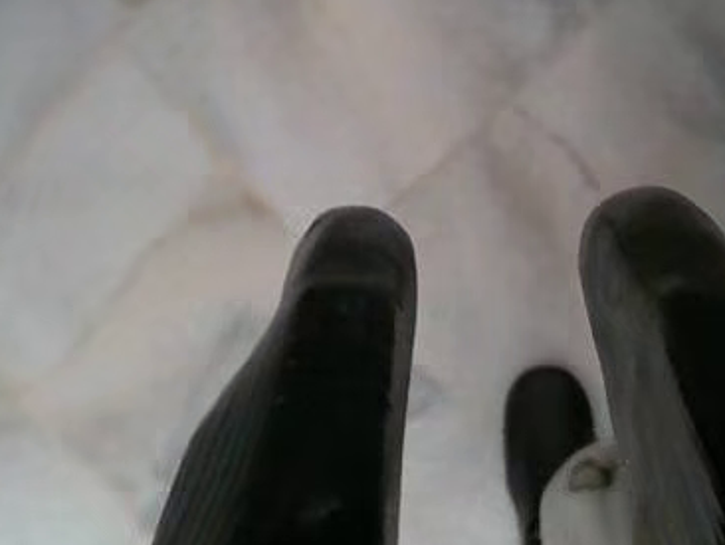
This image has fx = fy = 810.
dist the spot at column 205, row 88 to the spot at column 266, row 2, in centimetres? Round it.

9 centimetres

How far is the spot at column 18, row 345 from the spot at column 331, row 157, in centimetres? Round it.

30 centimetres

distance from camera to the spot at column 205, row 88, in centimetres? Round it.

69 centimetres

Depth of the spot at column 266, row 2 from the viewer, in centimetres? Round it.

68 centimetres

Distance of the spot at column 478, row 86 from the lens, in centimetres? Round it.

66 centimetres

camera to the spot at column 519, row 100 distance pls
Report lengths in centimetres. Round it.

65 centimetres

